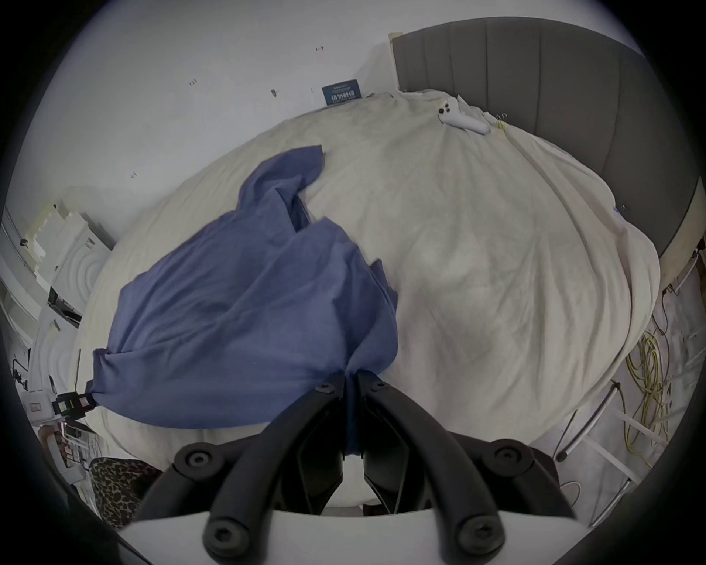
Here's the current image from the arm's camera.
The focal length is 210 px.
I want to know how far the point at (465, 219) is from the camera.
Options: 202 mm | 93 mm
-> 202 mm
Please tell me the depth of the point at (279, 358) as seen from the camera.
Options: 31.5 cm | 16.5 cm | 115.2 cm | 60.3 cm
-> 16.5 cm
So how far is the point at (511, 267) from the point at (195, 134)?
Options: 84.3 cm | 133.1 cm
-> 133.1 cm
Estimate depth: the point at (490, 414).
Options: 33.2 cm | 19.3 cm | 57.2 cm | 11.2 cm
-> 11.2 cm
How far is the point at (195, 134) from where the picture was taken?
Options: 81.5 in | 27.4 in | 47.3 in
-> 27.4 in
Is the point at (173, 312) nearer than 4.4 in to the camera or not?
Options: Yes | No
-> No
